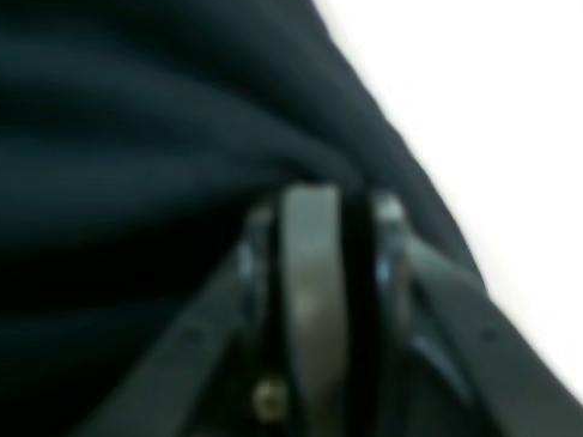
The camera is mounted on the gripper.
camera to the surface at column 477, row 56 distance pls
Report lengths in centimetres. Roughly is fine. 20 centimetres
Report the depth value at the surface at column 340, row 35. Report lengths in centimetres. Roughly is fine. 20 centimetres
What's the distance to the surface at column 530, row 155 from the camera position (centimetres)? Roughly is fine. 20 centimetres
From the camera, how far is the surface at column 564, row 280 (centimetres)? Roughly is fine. 19 centimetres
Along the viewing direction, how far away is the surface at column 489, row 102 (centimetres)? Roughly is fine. 20 centimetres
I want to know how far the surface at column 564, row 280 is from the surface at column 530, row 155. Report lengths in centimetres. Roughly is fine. 4 centimetres
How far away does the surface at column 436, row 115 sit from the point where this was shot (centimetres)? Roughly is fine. 20 centimetres
